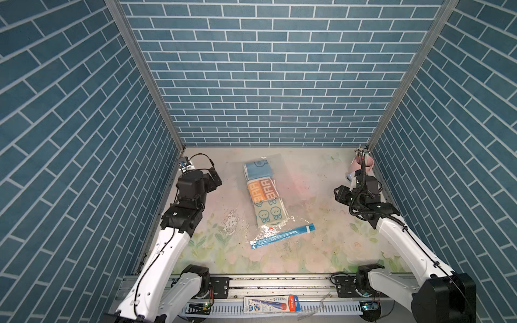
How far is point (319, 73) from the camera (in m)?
0.916
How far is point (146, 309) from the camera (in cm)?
38.3
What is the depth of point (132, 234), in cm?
82.5
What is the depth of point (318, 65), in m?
0.890
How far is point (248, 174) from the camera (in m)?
1.083
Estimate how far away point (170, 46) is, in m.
0.830
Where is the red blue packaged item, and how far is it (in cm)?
(279, 303), 71.0 cm
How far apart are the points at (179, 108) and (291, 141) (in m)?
0.668
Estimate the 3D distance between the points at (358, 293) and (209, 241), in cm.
62.6
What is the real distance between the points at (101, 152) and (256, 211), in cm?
62.7
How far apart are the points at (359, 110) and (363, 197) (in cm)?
60.4
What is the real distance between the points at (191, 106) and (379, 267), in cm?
108.5
